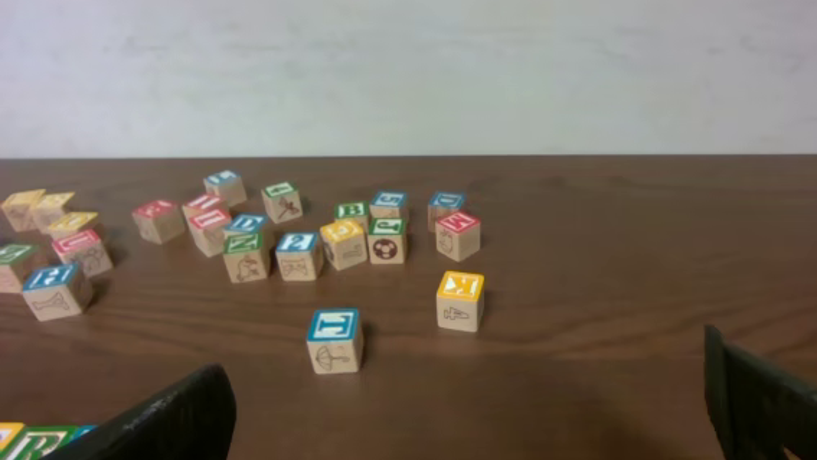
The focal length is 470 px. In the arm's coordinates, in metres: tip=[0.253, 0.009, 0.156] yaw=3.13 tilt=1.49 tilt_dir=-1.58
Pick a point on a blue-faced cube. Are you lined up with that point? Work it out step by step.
Blue-faced cube: pixel (55, 289)
Going straight down, the gripper lands: below the picture
Gap right in the picture ≈ -0.302 m
Gap up in the picture ≈ 0.213 m
Picture right, in the arm's axes = (cos(yaw), sin(yaw)) = (cos(3.13), sin(3.13)) = (-1.000, 0.012)
Picture up, in the arm's axes = (-sin(yaw), cos(yaw)) = (-0.012, -1.000)
Move = gap right × picture right + gap up × picture up = -0.302 × (-1.000, 0.012) + 0.213 × (-0.012, -1.000) = (0.299, -0.217) m
New position = tip + move = (0.253, 0.009) + (0.299, -0.217) = (0.552, -0.208) m
Distance to move = √(0.299² + (-0.217)²) = 0.369 m
Lined up (within 0.02 m)? 0.369 ≥ 0.02, so no
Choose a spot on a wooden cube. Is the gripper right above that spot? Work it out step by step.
Wooden cube: pixel (335, 332)
Going straight down, the gripper lands: below the picture
Gap right in the picture ≈ -0.080 m
Gap up in the picture ≈ 0.164 m
Picture right, in the arm's axes = (cos(yaw), sin(yaw)) = (cos(3.13), sin(3.13)) = (-1.000, 0.012)
Picture up, in the arm's axes = (-sin(yaw), cos(yaw)) = (-0.012, -1.000)
Move = gap right × picture right + gap up × picture up = -0.080 × (-1.000, 0.012) + 0.164 × (-0.012, -1.000) = (0.078, -0.165) m
New position = tip + move = (0.253, 0.009) + (0.078, -0.165) = (0.331, -0.156) m
Distance to move = √(0.078² + (-0.165)²) = 0.183 m
Lined up (within 0.02 m)? 0.183 ≥ 0.02, so no
